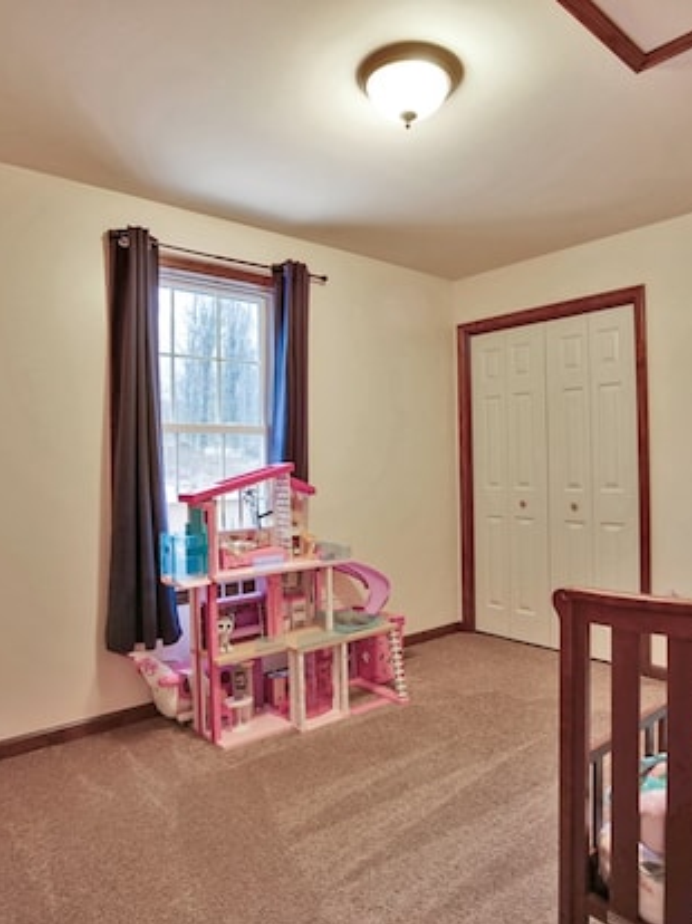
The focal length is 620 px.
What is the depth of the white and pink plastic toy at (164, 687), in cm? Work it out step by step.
Endpoints: (149, 651), (185, 722)
True size ≈ 35.5 cm
Size in the image = √((185 - 149)² + (722 - 651)²) = 80 px
Depth = focal length × true size / size in the image = 620 × 35.5 / 80 = 275.1 cm
